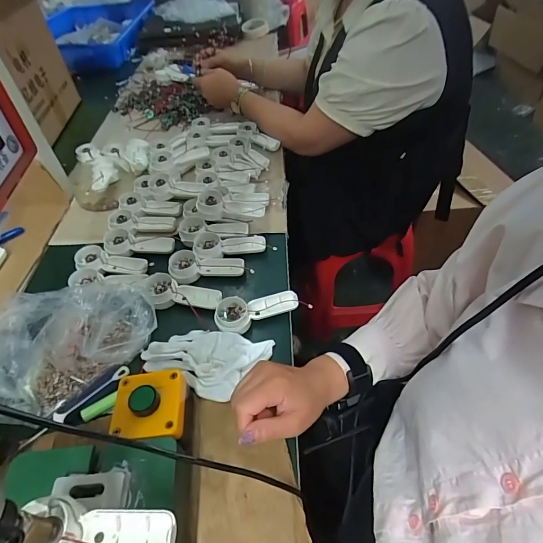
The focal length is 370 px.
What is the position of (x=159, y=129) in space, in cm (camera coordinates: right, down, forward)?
(-27.1, -34.2, 88.5)

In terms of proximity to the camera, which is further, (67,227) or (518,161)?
(518,161)

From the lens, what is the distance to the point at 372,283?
153.2 centimetres

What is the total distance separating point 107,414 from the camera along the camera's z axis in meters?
0.422

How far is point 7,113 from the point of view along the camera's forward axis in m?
0.178

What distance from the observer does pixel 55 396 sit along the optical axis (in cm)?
42.5

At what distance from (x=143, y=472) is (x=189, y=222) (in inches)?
15.03

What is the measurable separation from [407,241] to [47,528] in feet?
3.155

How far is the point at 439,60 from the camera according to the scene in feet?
1.898

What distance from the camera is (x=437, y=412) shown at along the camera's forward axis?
287 millimetres

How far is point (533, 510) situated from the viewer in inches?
8.55

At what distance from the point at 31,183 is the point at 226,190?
33.4 centimetres

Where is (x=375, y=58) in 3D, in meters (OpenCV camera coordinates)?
(0.162, -0.330, 0.571)

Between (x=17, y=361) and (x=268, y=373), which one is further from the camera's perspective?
(x=17, y=361)

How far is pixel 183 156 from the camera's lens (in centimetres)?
70.7

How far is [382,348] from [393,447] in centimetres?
10.6

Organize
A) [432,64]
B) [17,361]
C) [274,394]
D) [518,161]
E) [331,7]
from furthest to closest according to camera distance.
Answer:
[518,161] → [331,7] → [432,64] → [17,361] → [274,394]

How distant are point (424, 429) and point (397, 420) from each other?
0.138m

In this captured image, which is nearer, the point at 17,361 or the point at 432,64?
the point at 17,361

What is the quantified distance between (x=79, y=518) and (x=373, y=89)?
664mm

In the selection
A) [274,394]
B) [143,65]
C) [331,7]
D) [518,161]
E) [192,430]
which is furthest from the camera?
[518,161]

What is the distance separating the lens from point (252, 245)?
1.871 ft

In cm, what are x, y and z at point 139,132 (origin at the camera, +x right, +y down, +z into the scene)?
(-31.9, -33.7, 88.7)
